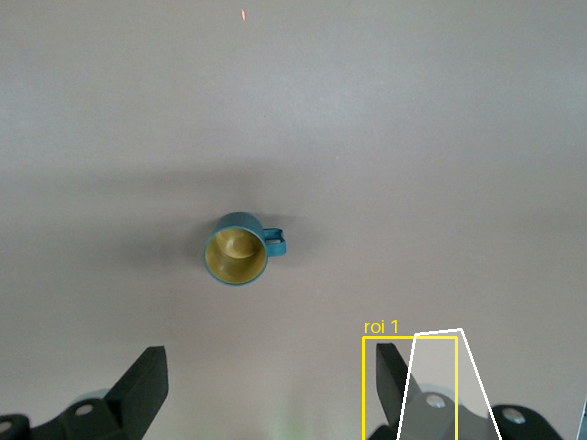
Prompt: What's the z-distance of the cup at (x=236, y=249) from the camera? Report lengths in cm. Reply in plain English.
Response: The cup at (x=236, y=249) is at a depth of 53.8 cm.

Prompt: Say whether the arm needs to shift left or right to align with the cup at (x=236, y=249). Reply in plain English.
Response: Horizontally, the cup at (x=236, y=249) is offset from the gripper to the left.

